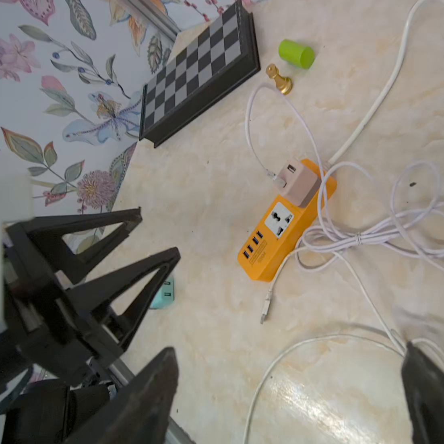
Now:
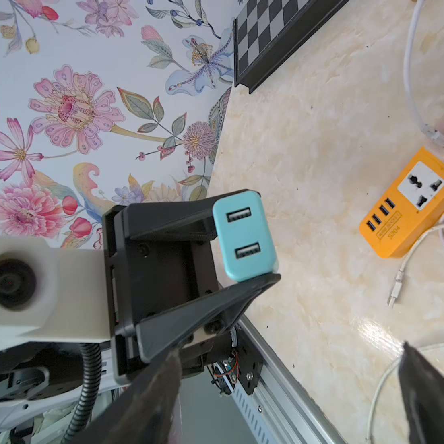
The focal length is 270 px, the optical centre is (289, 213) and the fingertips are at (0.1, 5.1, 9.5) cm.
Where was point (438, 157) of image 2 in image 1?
[283, 195]
